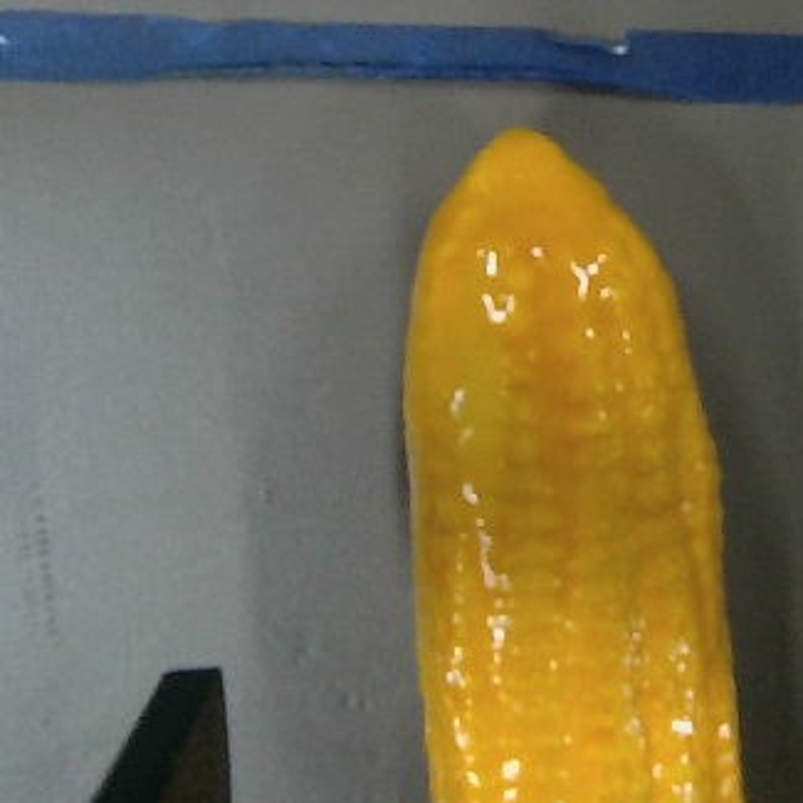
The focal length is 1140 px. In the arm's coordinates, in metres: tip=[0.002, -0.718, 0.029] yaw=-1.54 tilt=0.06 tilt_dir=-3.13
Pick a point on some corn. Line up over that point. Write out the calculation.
Corn: pixel (576, 648)
Spot straight below the gripper: (566, 698)
Offset right in the image ~ 0.000 m
Offset up in the image ~ 0.017 m
Image right, in the arm's axes = (cos(yaw), sin(yaw)) = (cos(-1.54), sin(-1.54)) = (0.031, -1.000)
Image up, in the arm's axes = (-sin(yaw), cos(yaw)) = (1.000, 0.031)
Move = offset right * image right + offset up * image up = 0.000 * (0.031, -1.000) + 0.017 * (1.000, 0.031) = (0.017, 0.001) m
New position = tip + move = (0.002, -0.718) + (0.017, 0.001) = (0.019, -0.717) m
Distance to move = sqrt(0.017**2 + 0.001**2) = 0.017 m
Lined up before moving (within 0.02 m)? 0.017 < 0.02, so yes
